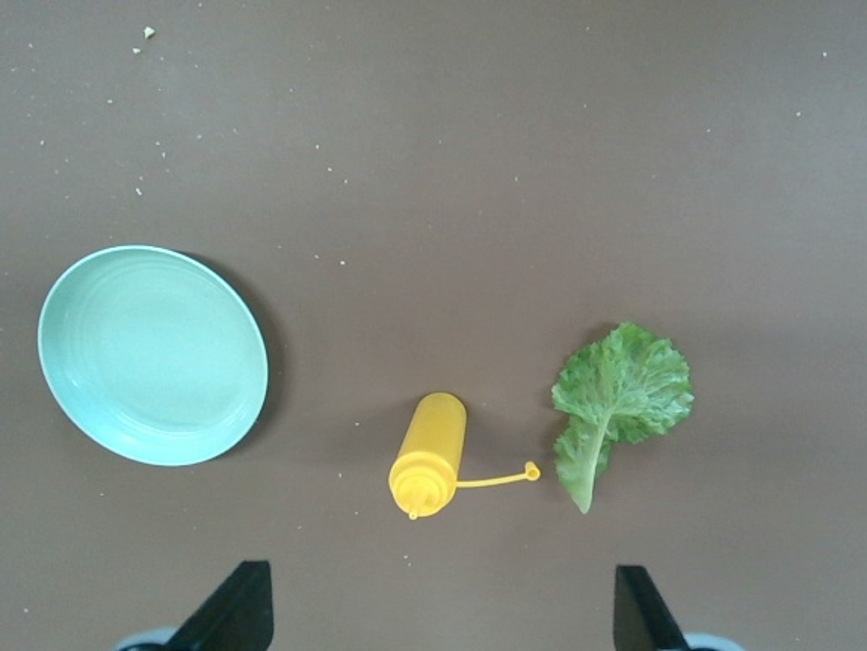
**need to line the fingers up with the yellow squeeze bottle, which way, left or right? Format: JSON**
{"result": "left"}

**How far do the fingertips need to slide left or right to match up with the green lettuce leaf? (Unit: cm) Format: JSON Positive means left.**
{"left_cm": -12.9}

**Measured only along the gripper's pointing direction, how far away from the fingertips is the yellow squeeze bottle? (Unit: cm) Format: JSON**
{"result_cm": 23.0}

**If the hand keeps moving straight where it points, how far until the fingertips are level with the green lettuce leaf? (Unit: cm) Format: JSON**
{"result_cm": 35.1}

